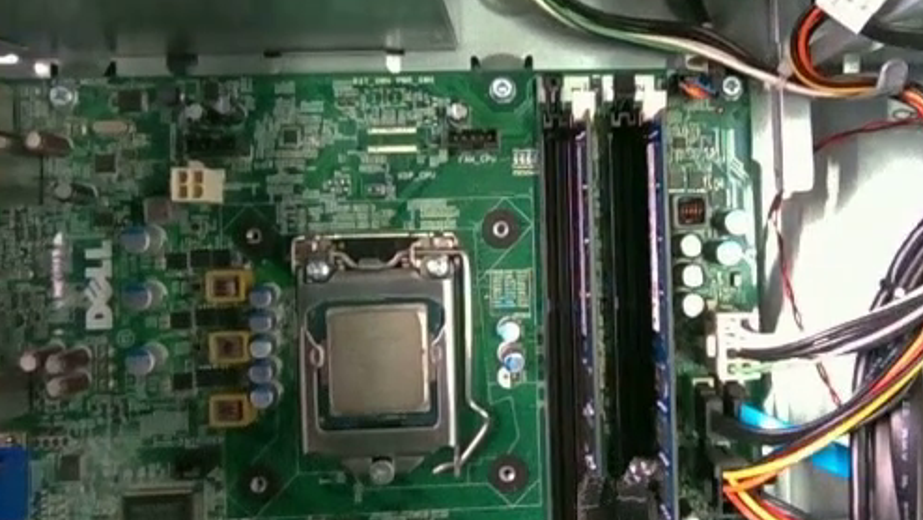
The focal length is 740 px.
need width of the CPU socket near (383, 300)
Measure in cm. Approx. 5.0 cm.
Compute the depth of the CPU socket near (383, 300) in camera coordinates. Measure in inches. Approx. 8.8 in.
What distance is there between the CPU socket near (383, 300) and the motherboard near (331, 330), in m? Approx. 0.018 m.
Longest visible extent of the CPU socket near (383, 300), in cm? Approx. 7.4 cm.
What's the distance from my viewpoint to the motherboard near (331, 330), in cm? Approx. 22.1 cm.
